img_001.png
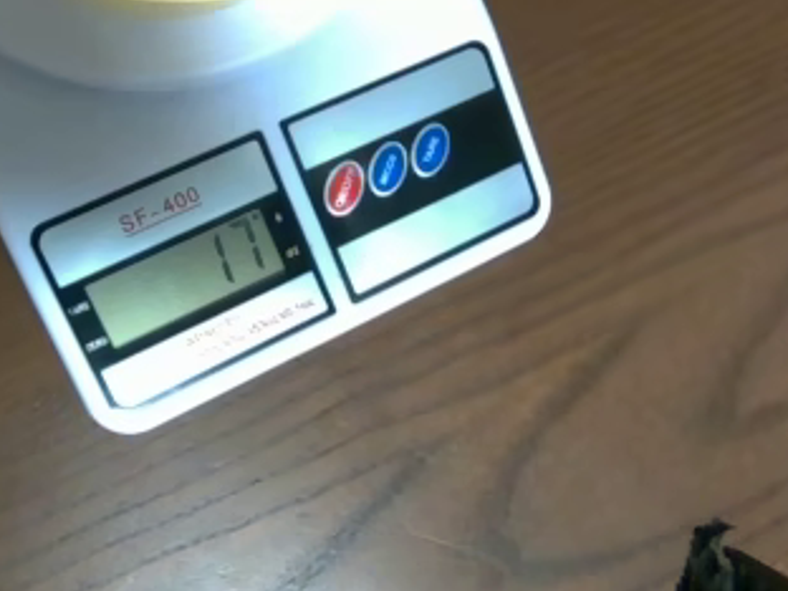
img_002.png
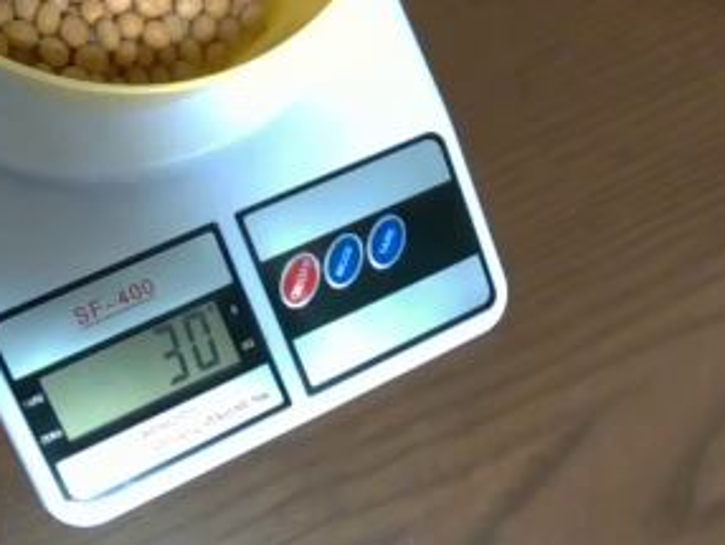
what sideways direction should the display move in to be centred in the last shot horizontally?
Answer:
right
